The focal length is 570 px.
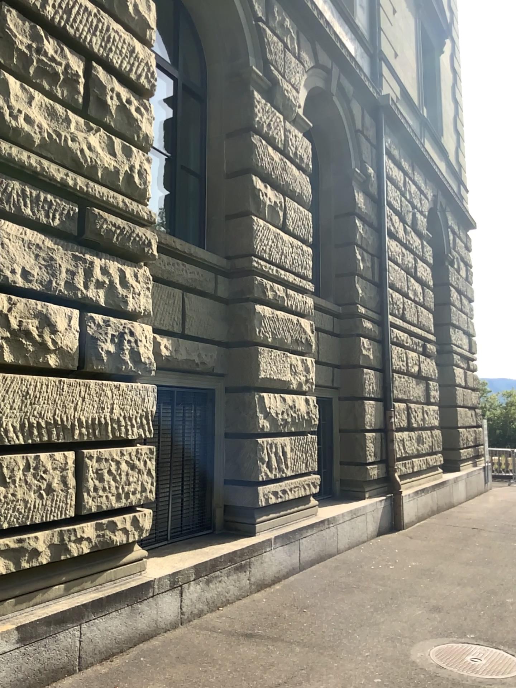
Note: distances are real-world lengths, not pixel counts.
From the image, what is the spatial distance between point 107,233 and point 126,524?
7.52ft

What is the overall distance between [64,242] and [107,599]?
2.56 meters

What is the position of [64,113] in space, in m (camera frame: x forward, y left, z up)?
(4.28, 1.45, 1.68)

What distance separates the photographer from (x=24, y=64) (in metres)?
4.01

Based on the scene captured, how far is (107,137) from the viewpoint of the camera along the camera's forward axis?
474 cm

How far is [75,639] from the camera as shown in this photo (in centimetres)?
375

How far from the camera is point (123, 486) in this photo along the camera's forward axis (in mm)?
4434

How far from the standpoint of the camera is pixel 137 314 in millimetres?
4805

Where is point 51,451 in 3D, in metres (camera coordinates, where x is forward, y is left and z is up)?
(3.85, 1.39, -0.78)

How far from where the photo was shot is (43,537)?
3.75 meters

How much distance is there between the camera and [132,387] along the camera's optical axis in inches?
181

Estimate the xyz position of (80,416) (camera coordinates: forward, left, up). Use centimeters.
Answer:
(409, 127, -57)

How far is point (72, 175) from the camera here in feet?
14.2

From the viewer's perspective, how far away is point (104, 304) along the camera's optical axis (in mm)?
4453
